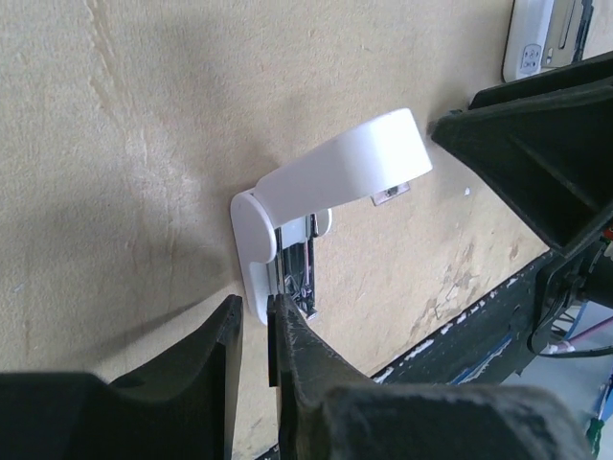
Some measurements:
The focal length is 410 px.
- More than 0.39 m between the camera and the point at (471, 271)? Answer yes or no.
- no
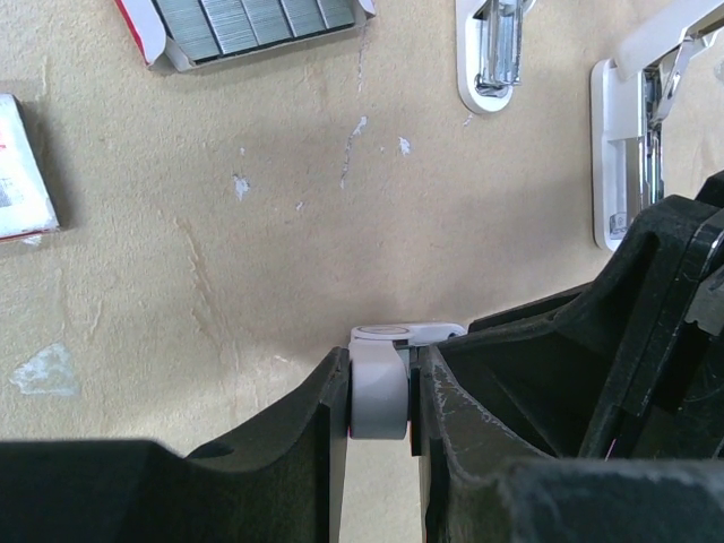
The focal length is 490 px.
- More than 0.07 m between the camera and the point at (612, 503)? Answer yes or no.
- no
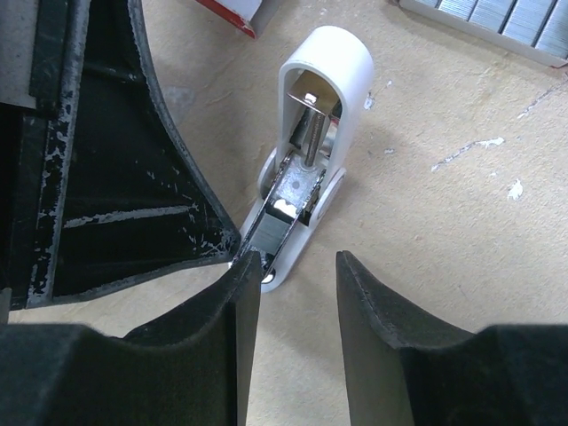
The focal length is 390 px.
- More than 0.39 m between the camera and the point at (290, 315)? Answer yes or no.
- no
